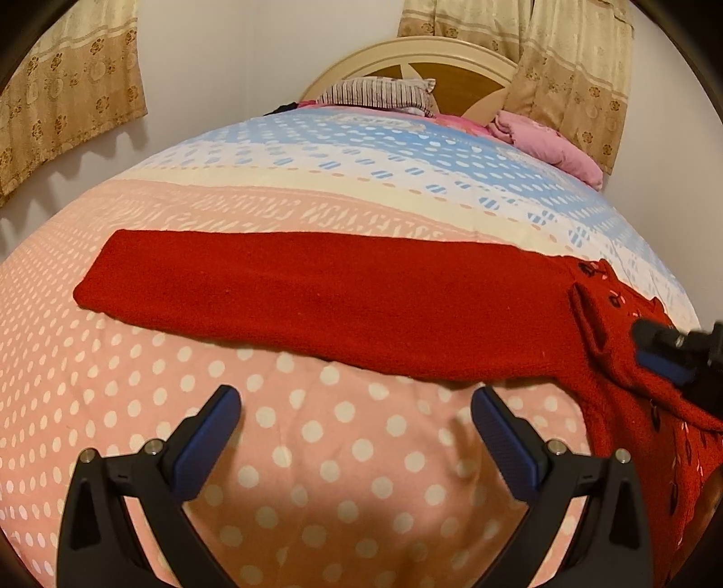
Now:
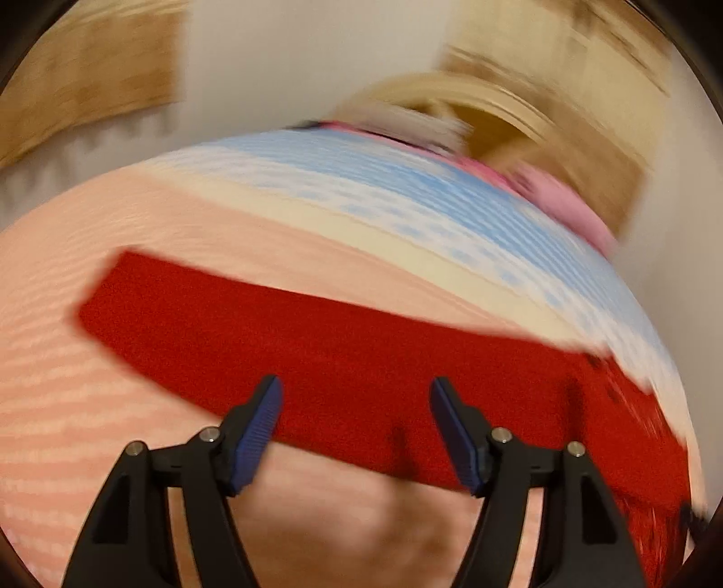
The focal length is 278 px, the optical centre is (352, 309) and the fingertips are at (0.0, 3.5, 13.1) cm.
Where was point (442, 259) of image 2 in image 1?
[418, 193]
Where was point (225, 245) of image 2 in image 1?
[210, 211]
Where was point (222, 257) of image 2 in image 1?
[210, 222]
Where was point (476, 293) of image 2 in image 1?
[454, 213]
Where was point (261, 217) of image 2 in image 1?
[241, 184]
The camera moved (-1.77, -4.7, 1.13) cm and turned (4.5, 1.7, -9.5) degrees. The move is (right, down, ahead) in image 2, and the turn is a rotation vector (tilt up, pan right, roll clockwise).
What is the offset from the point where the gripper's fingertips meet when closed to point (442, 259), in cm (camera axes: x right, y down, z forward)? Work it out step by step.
In image 1: (418, 193)
Lens distortion: too large to triangulate
Depth by eye ≈ 33.7 cm
Right of the camera ≈ 11.5 cm
Down from the camera ≈ -6.4 cm
From the fingertips = (right, down, depth) - fingertips = (11.5, -6.4, 33.7) - (0.0, 3.5, 13.1) = (11.5, -9.9, 20.6) cm
Between the fingers? no
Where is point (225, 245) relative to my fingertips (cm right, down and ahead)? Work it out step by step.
In image 1: (210, 211)
Lens distortion: too large to triangulate
Depth by eye ≈ 26.5 cm
Right of the camera ≈ -13.4 cm
Down from the camera ≈ -6.7 cm
From the fingertips = (right, down, depth) - fingertips = (-13.4, -6.7, 26.5) - (0.0, 3.5, 13.1) = (-13.4, -10.2, 13.4) cm
Between the fingers? no
